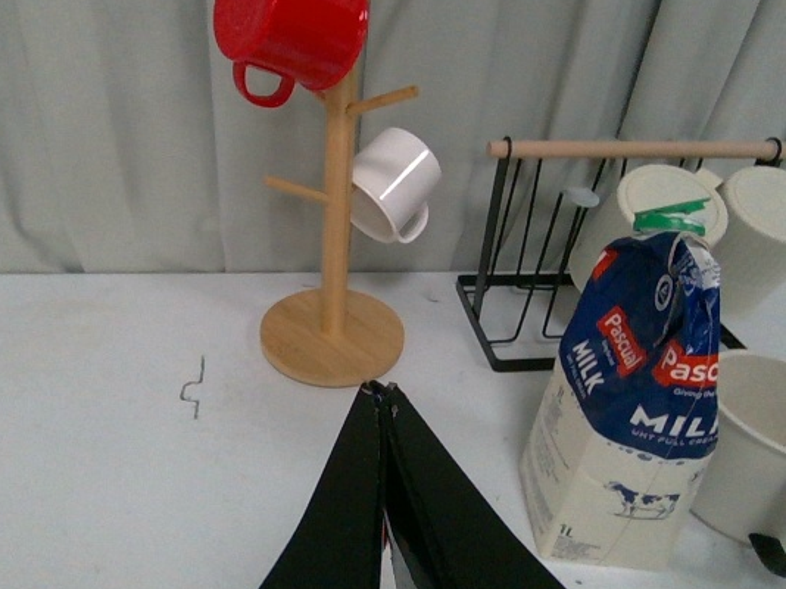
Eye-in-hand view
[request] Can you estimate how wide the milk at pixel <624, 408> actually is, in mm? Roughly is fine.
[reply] 90
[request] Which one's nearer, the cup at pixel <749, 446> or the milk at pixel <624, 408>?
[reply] milk
